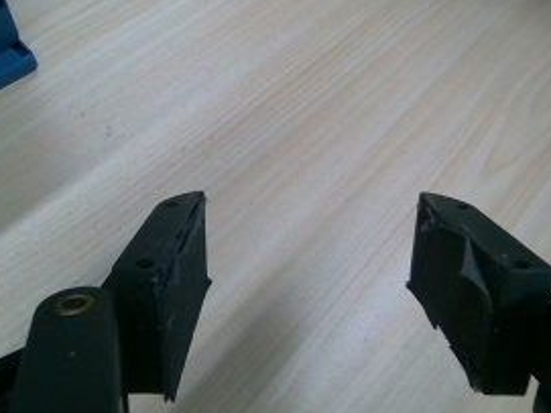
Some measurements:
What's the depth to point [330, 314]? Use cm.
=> Point [330, 314] sits about 15 centimeters away.
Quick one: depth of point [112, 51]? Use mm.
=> About 163 millimeters.
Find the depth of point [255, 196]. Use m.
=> The camera is 0.16 meters from point [255, 196].
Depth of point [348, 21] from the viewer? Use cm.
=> It's about 20 centimeters away.
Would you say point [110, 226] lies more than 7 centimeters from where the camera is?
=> Yes.
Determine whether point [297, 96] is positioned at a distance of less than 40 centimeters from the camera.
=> Yes.
